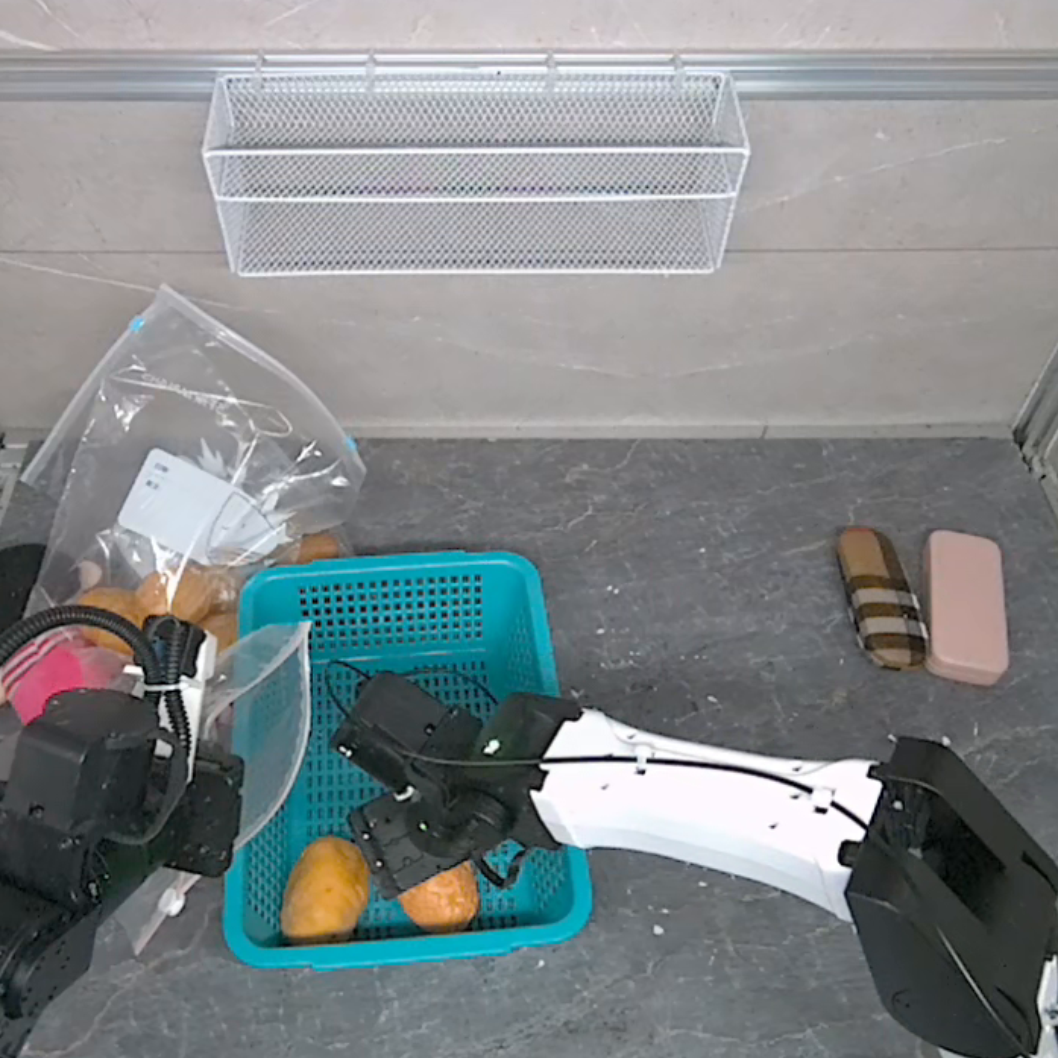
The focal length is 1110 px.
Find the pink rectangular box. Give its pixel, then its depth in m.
(967, 642), 1.031 m
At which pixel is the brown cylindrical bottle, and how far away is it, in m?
(888, 614), 1.048 m
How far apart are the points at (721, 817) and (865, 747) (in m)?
0.513
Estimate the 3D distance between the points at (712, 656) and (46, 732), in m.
0.689
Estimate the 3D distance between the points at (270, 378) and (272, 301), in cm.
15.3
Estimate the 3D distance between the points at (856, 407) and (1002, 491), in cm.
17.8
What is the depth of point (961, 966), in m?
0.478
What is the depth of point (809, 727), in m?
1.007
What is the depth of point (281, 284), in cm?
111.8
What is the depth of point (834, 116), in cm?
98.8
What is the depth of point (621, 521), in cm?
116.4
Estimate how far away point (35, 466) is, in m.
1.115
